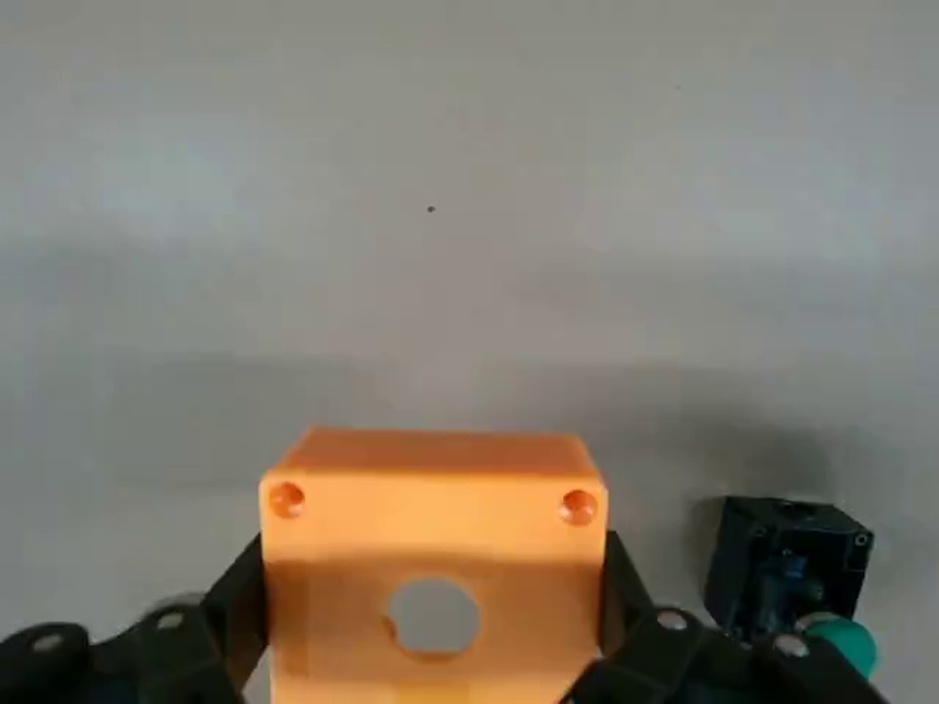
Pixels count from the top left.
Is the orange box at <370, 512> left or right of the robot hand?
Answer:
left
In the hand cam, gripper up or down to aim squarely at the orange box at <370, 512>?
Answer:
up
